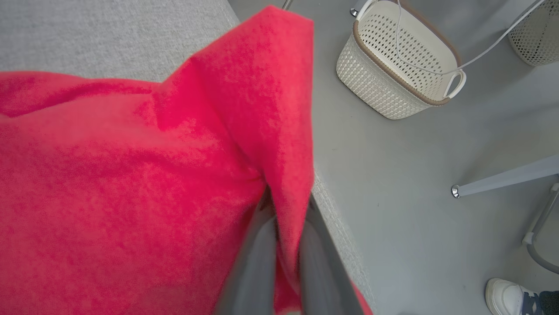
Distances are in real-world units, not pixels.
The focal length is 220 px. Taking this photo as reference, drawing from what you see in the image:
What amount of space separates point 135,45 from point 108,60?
20mm

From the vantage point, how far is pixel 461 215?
0.539 metres

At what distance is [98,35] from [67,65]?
0.029 metres

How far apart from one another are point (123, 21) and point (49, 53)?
5.0 centimetres

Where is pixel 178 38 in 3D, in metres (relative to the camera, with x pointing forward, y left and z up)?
(0.157, 0.074, 0.088)

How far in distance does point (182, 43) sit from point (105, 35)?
4.8 centimetres

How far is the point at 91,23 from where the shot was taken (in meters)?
0.137

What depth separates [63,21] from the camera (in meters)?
0.132

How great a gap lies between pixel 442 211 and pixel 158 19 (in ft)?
2.182

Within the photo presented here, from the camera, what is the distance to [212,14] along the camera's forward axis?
0.177 metres

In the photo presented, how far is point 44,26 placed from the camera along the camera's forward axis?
127 mm

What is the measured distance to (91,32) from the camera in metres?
0.135

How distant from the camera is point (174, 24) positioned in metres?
0.159

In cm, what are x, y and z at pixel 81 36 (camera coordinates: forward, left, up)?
(13.3, 12.8, 7.8)

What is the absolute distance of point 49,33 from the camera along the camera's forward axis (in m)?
0.127

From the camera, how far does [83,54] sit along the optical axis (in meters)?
0.130

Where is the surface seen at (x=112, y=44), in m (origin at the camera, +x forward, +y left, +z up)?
(0.138, 0.110, 0.074)
